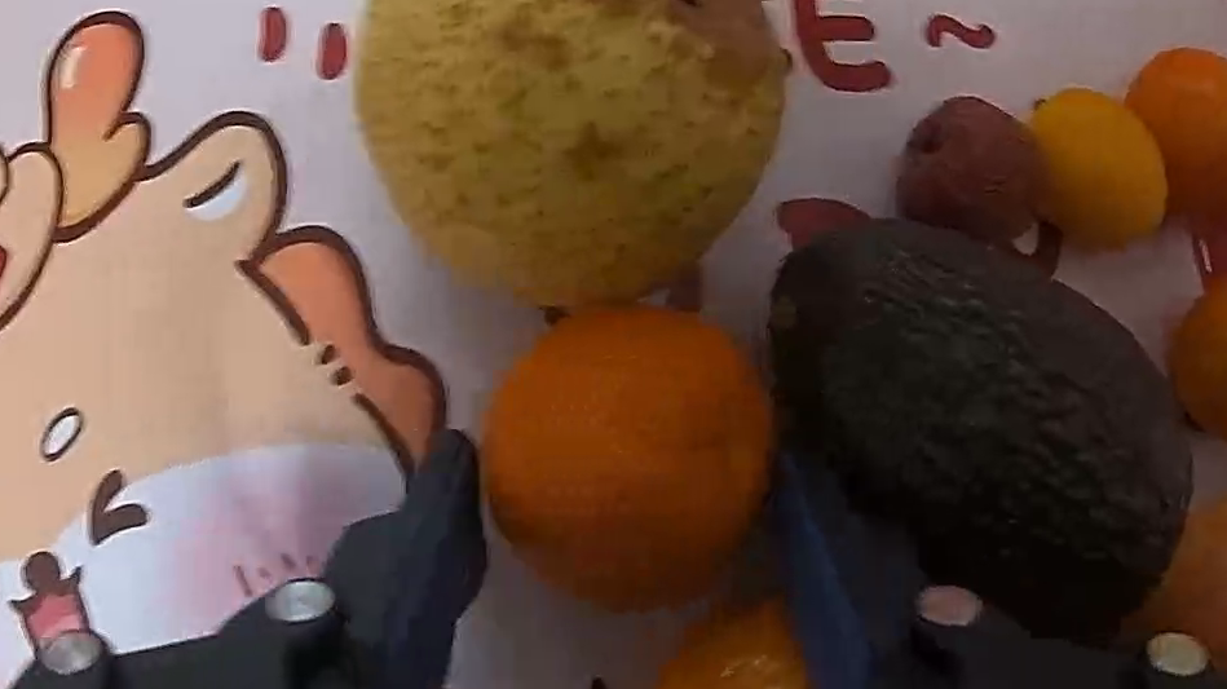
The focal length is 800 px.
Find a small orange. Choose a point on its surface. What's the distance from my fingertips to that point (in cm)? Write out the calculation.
Where the fingertips would meet: at (610, 462), depth: about 13.1 cm
Small orange: at (627, 447), depth: about 9.9 cm
Forward = object depth - fingertip depth = 9.9 - 13.1 = -3.2 cm
Right of the fingertips: about 0.2 cm
Down from the fingertips: about -1.0 cm
Total distance = sqrt(forward^2 + right^2 + down^2) = sqrt((-3.2)^2 + 0.2^2 + (-1.0)^2) = 3.4 cm
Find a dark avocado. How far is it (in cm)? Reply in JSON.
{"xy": [972, 401], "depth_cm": 9.7}
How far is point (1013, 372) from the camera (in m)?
0.097
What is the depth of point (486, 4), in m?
0.095
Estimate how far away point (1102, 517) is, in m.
0.091
